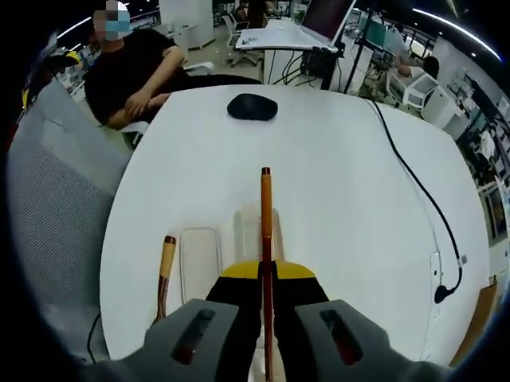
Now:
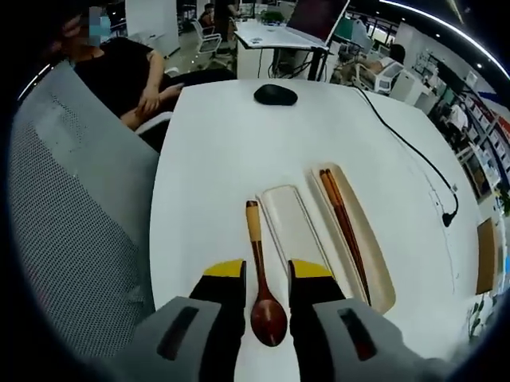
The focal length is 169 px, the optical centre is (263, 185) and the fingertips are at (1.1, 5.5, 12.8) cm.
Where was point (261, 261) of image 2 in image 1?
[163, 297]
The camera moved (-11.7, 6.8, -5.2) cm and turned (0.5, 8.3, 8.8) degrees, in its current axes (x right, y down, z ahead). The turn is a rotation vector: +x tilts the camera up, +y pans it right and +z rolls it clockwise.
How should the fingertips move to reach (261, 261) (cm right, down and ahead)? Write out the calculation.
Same point in image 1: (163, 297)
Lens distortion: too large to triangulate
Depth ≈ 18.1 cm
Right of the camera ≈ -0.3 cm
Down from the camera ≈ 8.8 cm
Offset = (right, down, depth) - fingertips = (-0.3, 8.8, 18.1) - (1.1, 5.5, 12.8) = (-1.4, 3.3, 5.3) cm
If I closed now, would that point be between the fingertips? no
